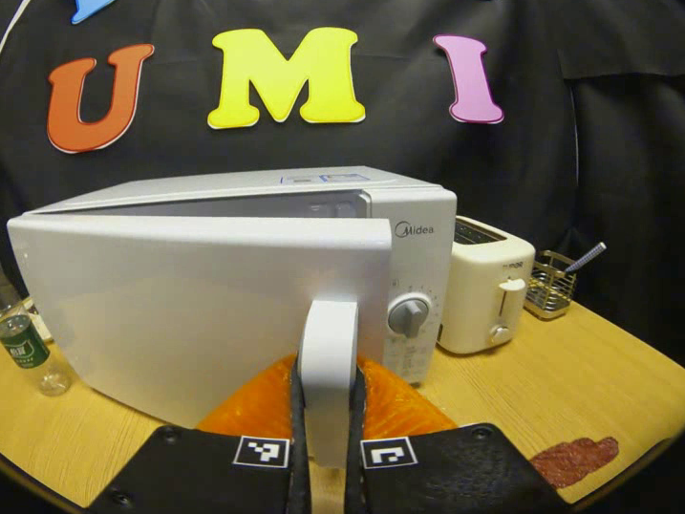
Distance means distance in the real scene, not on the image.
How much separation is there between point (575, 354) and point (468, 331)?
188mm

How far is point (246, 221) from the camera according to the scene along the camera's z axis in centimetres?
13.3

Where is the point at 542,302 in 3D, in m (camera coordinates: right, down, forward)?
(0.313, 0.088, 0.403)

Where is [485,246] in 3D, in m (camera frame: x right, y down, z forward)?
(0.162, -0.010, 0.319)

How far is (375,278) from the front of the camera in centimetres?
12.9

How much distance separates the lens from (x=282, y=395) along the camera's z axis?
103 mm

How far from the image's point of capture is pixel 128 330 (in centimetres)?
14.9

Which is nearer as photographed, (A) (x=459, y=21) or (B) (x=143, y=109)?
(B) (x=143, y=109)

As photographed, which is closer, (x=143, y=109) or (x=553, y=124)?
(x=143, y=109)

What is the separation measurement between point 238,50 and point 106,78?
1.057 feet

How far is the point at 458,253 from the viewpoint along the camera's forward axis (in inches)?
12.20

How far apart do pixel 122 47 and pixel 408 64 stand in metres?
0.691

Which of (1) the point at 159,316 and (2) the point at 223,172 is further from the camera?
(2) the point at 223,172

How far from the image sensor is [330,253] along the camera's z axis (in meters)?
0.124

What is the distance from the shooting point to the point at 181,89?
0.483m

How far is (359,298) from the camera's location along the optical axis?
13.3cm

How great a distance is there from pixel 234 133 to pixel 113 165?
0.932 ft

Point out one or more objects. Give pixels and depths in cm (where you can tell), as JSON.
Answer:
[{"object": "toaster", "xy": [485, 296], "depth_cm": 30.9}, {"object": "bottle", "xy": [15, 329]}, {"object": "microwave door", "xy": [200, 310], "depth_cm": 13.8}]
